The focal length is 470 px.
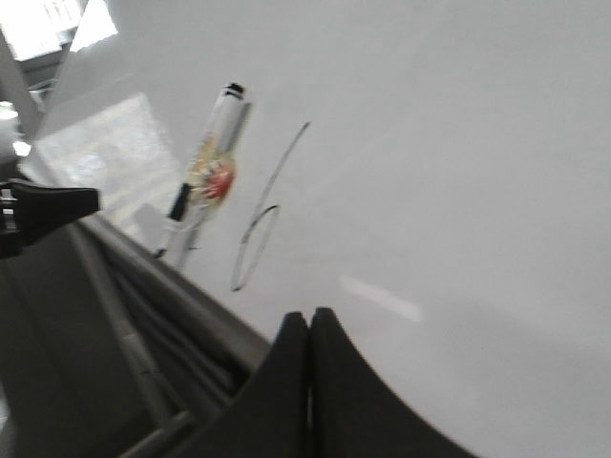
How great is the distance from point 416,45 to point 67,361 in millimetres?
1182

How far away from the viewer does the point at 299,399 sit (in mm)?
76

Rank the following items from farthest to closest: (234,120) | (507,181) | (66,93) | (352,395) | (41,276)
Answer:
(41,276), (66,93), (234,120), (507,181), (352,395)

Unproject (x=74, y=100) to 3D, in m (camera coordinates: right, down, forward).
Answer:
(-0.348, -0.176, 0.700)

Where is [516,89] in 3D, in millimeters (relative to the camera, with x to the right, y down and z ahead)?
(94, -59, 214)

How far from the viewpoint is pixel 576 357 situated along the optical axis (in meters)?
0.17

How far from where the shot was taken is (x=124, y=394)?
125.3cm

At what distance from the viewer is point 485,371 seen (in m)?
0.20

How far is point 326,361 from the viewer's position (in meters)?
0.09

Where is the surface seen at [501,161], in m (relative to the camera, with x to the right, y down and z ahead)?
(0.086, -0.026, 0.211)

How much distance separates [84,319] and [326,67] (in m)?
1.05

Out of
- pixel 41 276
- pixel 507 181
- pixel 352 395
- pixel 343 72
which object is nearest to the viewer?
pixel 352 395

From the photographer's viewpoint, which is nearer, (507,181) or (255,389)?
(255,389)

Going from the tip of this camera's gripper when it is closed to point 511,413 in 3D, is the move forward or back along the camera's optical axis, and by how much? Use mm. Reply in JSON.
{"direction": "forward", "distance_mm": 67}

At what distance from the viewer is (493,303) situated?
0.655ft

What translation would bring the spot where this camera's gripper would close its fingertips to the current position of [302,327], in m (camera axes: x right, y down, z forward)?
(-0.002, -0.008, -0.015)

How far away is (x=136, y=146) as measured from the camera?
0.49m

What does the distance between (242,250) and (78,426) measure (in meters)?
1.16

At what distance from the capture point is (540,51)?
21.0 centimetres

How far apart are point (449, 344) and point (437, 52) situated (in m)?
0.15

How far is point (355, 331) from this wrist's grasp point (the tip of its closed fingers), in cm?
13.2

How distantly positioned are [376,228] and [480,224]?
2.24 inches

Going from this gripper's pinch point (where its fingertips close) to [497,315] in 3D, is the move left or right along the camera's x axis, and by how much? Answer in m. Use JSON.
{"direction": "right", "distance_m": 0.079}

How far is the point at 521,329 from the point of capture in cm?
19.0

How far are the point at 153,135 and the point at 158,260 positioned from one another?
0.14 m

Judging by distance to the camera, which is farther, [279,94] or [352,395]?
[279,94]

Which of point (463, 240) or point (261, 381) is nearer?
point (261, 381)
